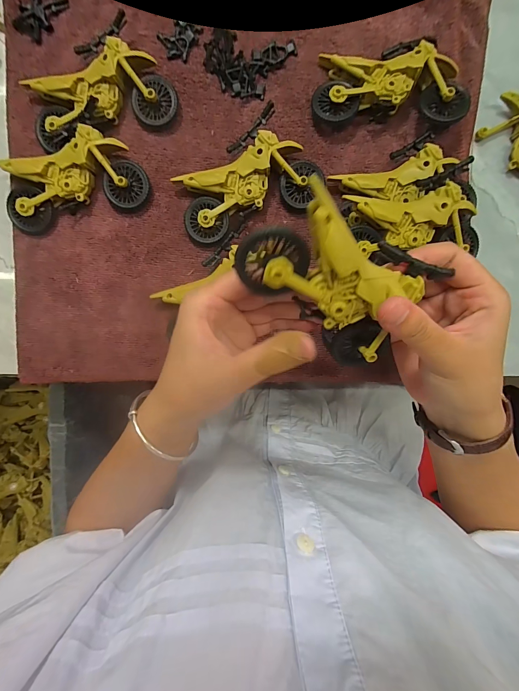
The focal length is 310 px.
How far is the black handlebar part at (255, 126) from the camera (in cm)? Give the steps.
Edge pixels: (274, 103), (229, 154)
Real size: about 5.4 cm
Apparent size = sqrt((274 - 229)^2 + (154 - 103)^2) = 68 px
Distance = focal length * real size / apparent size = 310 * 5.4 / 68 = 24.6 cm
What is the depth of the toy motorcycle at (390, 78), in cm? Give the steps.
Edge pixels: (311, 98), (470, 97)
Real size: about 12.6 cm
Apparent size = sqrt((470 - 311)^2 + (98 - 97)^2) = 159 px
Distance = focal length * real size / apparent size = 310 * 12.6 / 159 = 24.6 cm
